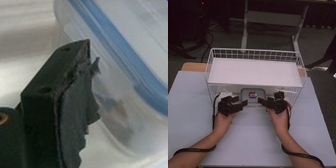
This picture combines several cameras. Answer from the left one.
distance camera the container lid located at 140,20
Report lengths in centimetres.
roughly 11.8 centimetres
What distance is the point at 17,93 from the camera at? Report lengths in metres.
roughly 0.147 metres
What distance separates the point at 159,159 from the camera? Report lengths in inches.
roughly 6.1 inches
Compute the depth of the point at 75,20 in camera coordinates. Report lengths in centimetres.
roughly 12.2 centimetres
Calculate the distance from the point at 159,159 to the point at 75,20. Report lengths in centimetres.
roughly 8.4 centimetres
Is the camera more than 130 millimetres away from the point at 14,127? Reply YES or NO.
NO
